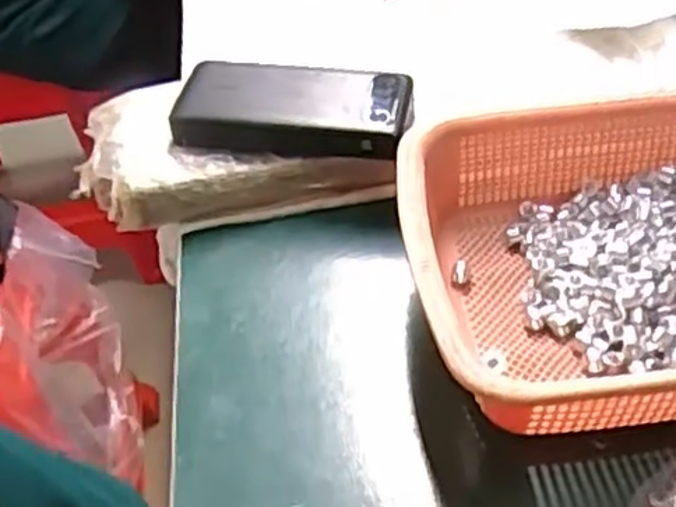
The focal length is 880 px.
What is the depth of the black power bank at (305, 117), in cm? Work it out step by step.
Endpoints: (173, 105), (411, 118)
Real size ~ 16.0 cm
Size in the image = sqrt((411 - 173)**2 + (118 - 105)**2) = 238 px
Distance = focal length * real size / size in the image = 880 * 16.0 / 238 = 59.2 cm
